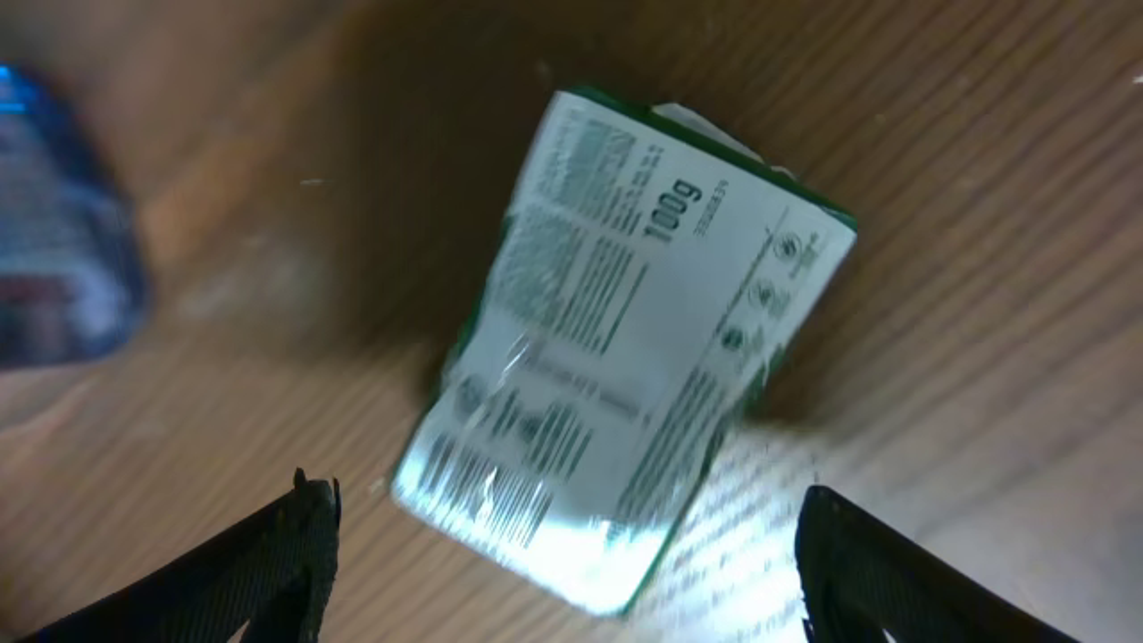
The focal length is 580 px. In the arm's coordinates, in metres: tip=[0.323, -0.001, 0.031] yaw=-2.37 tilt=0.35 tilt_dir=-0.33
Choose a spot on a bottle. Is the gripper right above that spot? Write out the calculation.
Bottle: at (74, 283)
Going straight down, the gripper lands at: (576, 499)
Gap right in the image ≈ -0.117 m
Gap up in the image ≈ 0.038 m
Image right, in the arm's axes = (cos(yaw), sin(yaw)) = (cos(-2.37), sin(-2.37)) = (-0.717, -0.697)
Image up, in the arm's axes = (-sin(yaw), cos(yaw)) = (0.697, -0.717)
Move = gap right × image right + gap up × image up = -0.117 × (-0.717, -0.697) + 0.038 × (0.697, -0.717) = (0.110, 0.054) m
Goal = tip + move = (0.323, -0.001) + (0.110, 0.054) = (0.433, 0.053) m
Length of the move = √(0.110² + 0.054²) = 0.123 m
Lined up (within 0.02 m)? 0.123 ≥ 0.02, so no
